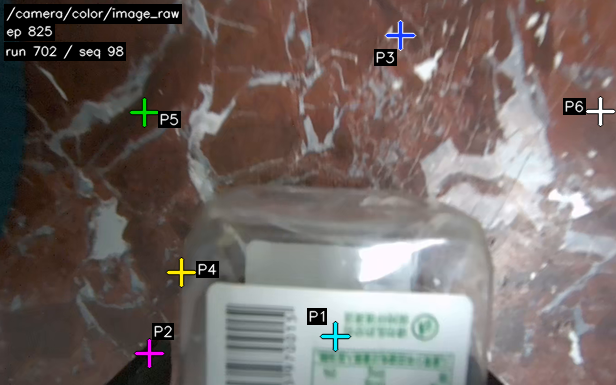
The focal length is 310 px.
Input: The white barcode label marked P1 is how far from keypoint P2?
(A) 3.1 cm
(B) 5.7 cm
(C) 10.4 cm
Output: B
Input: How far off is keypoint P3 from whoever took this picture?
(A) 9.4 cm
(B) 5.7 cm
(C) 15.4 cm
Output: A
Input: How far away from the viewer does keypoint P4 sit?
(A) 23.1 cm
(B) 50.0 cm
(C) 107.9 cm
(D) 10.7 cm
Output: D
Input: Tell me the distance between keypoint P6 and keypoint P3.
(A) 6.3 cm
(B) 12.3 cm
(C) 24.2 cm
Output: A
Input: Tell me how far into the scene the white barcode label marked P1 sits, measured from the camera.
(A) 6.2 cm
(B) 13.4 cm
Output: A
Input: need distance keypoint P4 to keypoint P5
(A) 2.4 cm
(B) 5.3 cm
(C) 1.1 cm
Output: B
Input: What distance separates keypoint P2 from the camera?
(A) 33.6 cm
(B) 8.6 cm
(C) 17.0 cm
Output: B
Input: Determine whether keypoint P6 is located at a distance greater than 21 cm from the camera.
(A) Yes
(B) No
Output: B
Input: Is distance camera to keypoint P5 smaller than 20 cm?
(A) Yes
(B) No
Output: A
